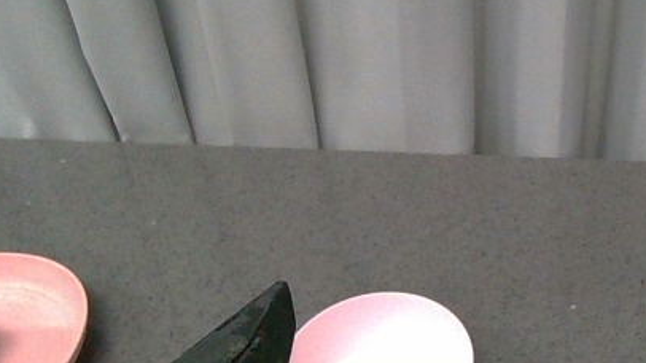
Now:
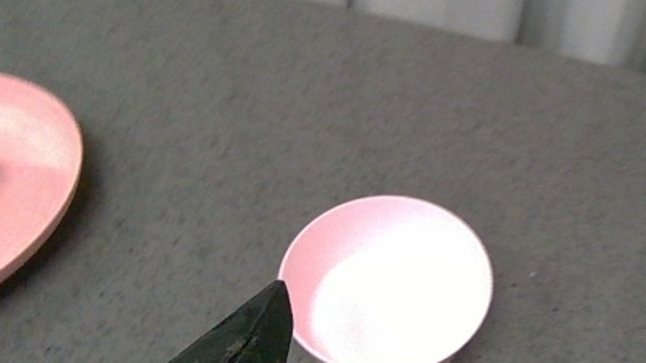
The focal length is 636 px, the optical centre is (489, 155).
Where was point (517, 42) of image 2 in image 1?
[476, 152]
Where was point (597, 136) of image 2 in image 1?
[559, 218]
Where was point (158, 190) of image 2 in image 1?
[159, 331]
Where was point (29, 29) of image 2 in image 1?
[31, 213]
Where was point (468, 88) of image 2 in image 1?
[436, 197]
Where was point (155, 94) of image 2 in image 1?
[150, 250]
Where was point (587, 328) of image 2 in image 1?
out of view
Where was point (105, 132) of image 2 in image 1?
[106, 290]
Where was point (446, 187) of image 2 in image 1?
[426, 285]
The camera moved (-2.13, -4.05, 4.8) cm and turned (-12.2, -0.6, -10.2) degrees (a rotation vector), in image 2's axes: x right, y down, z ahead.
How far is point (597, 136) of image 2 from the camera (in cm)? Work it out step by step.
Match in image 1: (559, 218)
Lens distortion: small
With the camera's turn undone = (559, 218) rotated by (12.2, 0.6, 10.2) degrees = (565, 95)
Shift in y = 95 - 136 = -41 px
Pixels from centre = 95 - 155 = -60 px
Depth = (focal length · move down - pixels from centre · move ahead) / shift = (636 · (-4.05) - (-60) · 4.8) / (-41) = (-2575.8 - (-288)) / (-41) = -2287.8 / (-41) = 55.8 cm
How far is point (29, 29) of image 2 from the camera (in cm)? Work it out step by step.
Match in image 1: (31, 213)
Lens distortion: too large to triangulate
Estimated depth ≈ 56.1 cm
